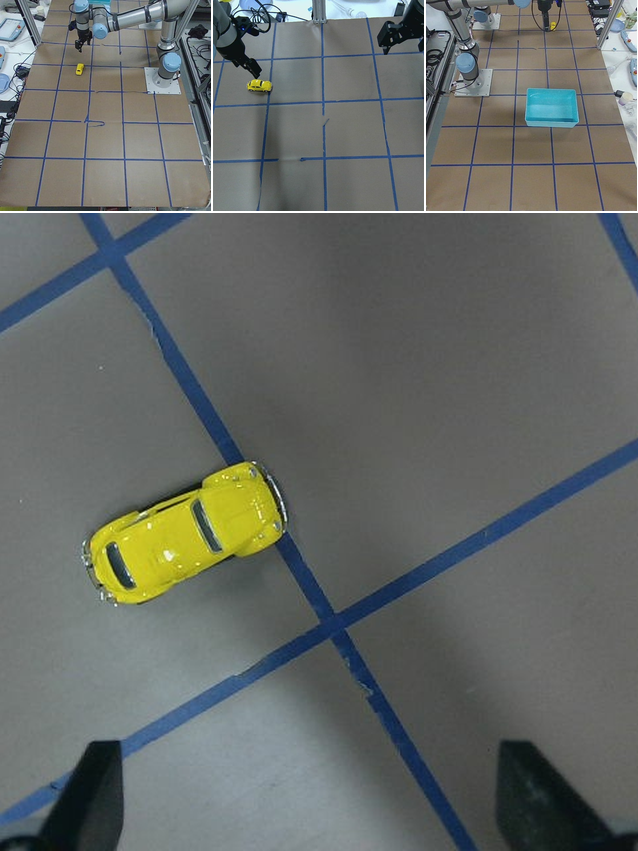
So how far away from us is the yellow beetle car located at (184, 535) in this picture?
It's about 31.4 cm away.
Identify whether the yellow beetle car located at (184, 535) is left or right of the gripper in the image.
Confirmed: left.
Self-check: in my camera frame, up or down to aim at the yellow beetle car located at (184, 535)?
Up.
